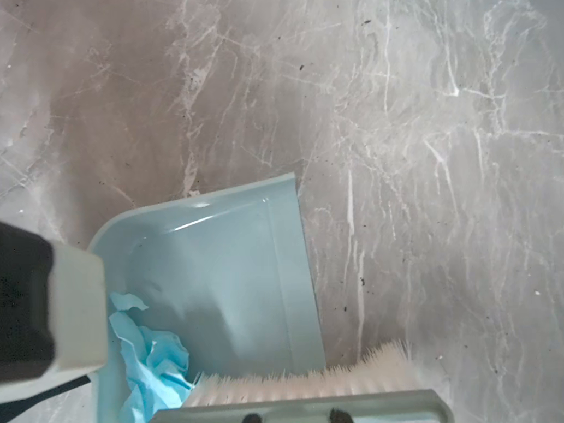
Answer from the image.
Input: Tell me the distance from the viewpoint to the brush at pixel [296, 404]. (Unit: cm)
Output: about 9.4 centimetres
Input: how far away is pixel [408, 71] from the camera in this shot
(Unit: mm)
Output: about 198 millimetres
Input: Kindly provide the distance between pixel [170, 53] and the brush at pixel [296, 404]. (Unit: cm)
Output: about 21.8 centimetres
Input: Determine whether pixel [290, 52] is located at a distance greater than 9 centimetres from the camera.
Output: yes
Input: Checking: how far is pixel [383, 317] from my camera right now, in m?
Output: about 0.180 metres
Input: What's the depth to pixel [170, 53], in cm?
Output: about 24.2 centimetres
